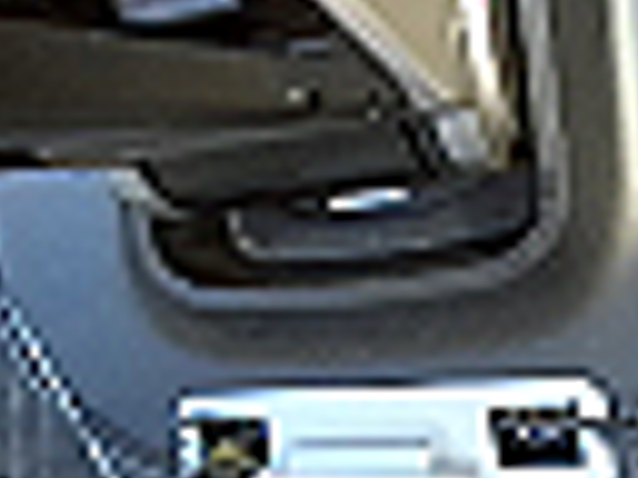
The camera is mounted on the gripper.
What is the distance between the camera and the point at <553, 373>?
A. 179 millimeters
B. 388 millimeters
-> B
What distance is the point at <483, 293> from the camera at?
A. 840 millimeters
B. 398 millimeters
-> B
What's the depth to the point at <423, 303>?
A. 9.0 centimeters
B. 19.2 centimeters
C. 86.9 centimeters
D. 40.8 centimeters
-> D
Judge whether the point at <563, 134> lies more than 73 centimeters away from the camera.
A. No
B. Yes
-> A
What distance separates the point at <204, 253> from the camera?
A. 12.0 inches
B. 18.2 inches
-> B
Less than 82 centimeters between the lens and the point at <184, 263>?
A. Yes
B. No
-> A
